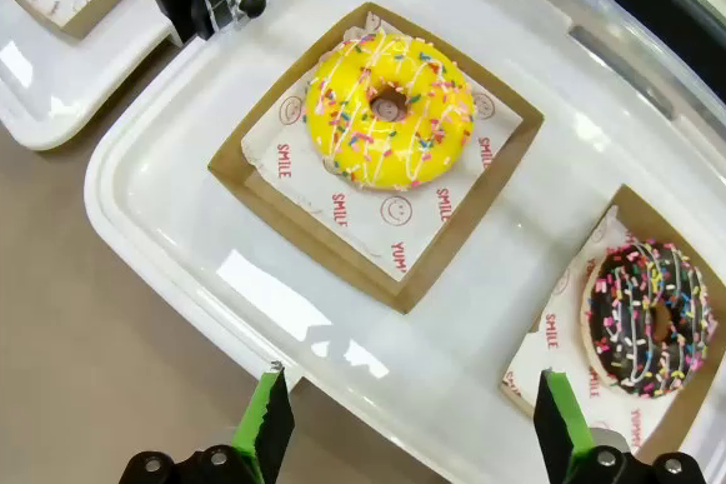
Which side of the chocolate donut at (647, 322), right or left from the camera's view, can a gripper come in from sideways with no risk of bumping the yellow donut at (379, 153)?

Right.

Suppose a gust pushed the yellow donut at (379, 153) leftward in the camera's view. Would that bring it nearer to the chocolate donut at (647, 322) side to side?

No.

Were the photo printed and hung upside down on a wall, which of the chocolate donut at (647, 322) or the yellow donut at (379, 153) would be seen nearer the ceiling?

The chocolate donut.

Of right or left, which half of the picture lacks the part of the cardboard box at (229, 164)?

Right.

